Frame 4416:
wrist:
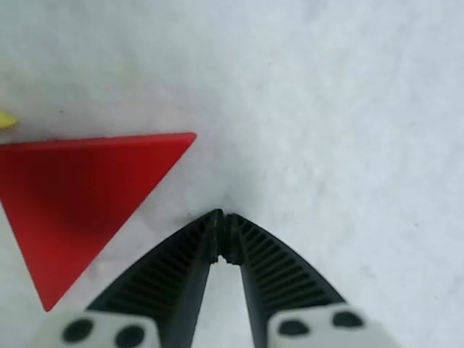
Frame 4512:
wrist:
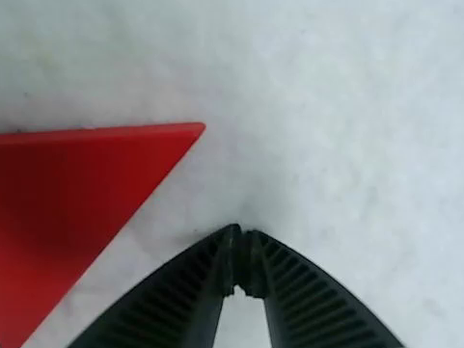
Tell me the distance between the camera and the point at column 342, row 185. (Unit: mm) 107
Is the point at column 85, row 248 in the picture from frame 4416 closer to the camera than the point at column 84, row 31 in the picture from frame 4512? No
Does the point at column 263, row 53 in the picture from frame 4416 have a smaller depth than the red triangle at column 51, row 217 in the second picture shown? Yes
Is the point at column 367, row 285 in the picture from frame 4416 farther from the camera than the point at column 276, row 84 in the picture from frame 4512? Yes
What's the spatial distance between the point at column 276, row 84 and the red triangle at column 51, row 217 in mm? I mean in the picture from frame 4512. 67
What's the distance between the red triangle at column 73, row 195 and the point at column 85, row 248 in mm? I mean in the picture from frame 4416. 23
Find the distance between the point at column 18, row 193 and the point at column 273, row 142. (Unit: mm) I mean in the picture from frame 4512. 66
